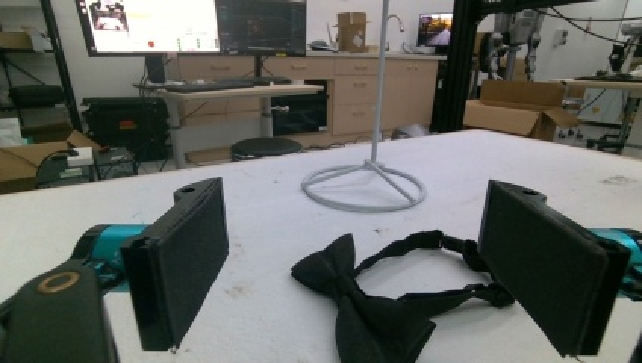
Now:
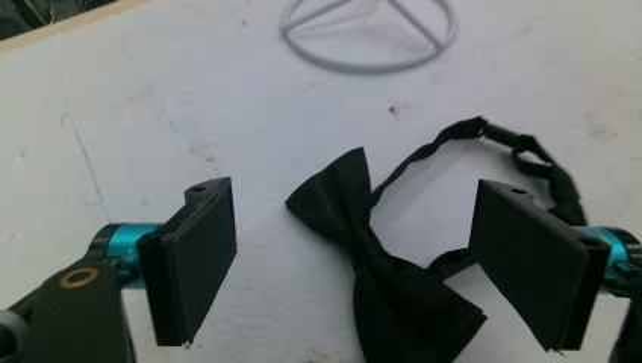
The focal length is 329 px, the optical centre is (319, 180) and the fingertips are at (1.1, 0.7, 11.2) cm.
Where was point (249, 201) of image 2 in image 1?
[262, 269]
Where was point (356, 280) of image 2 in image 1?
[338, 313]
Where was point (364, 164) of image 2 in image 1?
[351, 245]
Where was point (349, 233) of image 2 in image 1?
[336, 278]
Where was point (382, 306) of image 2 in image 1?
[357, 320]
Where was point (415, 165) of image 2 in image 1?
[391, 260]
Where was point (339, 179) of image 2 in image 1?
[333, 251]
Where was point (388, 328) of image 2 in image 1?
[361, 335]
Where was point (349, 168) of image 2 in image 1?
[340, 246]
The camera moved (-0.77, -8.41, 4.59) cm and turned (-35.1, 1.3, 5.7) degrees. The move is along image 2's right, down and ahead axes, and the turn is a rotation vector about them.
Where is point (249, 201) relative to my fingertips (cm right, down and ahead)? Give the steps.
In image 1: (262, 269)
Lens distortion: small
With the camera's turn undone = (262, 269) rotated by (35.1, -1.3, -5.7) degrees = (252, 67)
Parallax in y = 67 - 201 = -134 px
Pixels from centre = 67 - 180 = -113 px
Depth = (focal length * move down - pixels from centre * move ahead) / parallax = (329 * (-8.41) - (-113) * 4.59) / (-134) = (-2766.89 - (-518.67)) / (-134) = -2248.22 / (-134) = 16.8 cm
Right of the camera = (x - centre x) * depth / focal length = (249 - 319) * 16.8 / 329 = -3.6 cm
Down from the camera = (y - centre y) * depth / focal length = (201 - 180) * 16.8 / 329 = 1.1 cm
From the fingertips = (right, down, depth) - fingertips = (-3.6, 1.1, 16.8) - (1.1, 0.7, 11.2) = (-4.7, 0.4, 5.6) cm
Between the fingers? no
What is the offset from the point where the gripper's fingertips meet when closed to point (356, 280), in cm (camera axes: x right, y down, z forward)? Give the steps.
In image 1: (338, 313)
Lens distortion: small
With the camera's turn undone = (338, 313) rotated by (35.1, -1.3, -5.7) degrees = (332, 102)
Parallax in y = 102 - 280 = -178 px
Pixels from centre = 102 - 180 = -78 px
Depth = (focal length * move down - pixels from centre * move ahead) / parallax = (329 * (-8.41) - (-78) * 4.59) / (-178) = (-2766.89 - (-358.02)) / (-178) = -2408.87 / (-178) = 13.5 cm
Right of the camera = (x - centre x) * depth / focal length = (356 - 319) * 13.5 / 329 = 1.5 cm
Down from the camera = (y - centre y) * depth / focal length = (280 - 180) * 13.5 / 329 = 4.1 cm
From the fingertips = (right, down, depth) - fingertips = (1.5, 4.1, 13.5) - (1.1, 0.7, 11.2) = (0.4, 3.4, 2.3) cm
Between the fingers? no
